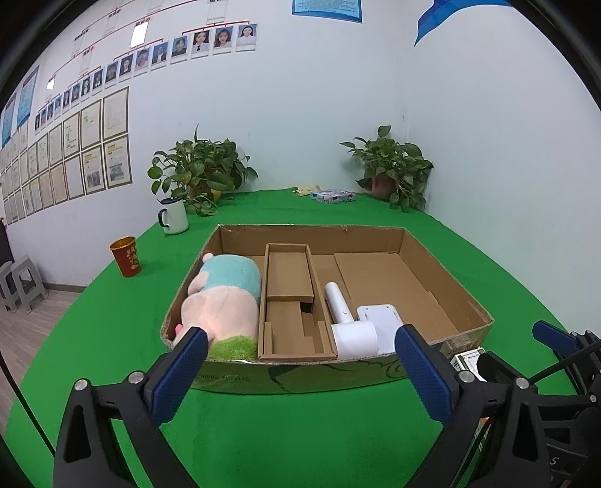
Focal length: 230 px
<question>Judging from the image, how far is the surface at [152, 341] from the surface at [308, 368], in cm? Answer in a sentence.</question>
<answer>I get 30.0 cm.</answer>
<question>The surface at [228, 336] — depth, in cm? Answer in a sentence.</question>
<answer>The surface at [228, 336] sits about 25.7 cm away.</answer>
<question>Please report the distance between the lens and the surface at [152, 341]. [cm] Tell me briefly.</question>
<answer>Looks like 34.2 cm.</answer>
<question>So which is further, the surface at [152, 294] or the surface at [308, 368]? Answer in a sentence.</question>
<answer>I think the surface at [152, 294].</answer>
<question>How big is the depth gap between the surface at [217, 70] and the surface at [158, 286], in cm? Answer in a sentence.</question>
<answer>It's 66.3 cm farther away.</answer>
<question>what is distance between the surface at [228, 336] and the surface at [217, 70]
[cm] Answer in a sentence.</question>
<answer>I get 170.7 cm.</answer>
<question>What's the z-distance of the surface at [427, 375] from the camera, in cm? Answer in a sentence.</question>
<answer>It's 7.5 cm away.</answer>
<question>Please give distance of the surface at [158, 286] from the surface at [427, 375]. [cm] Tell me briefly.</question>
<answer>~59.5 cm</answer>
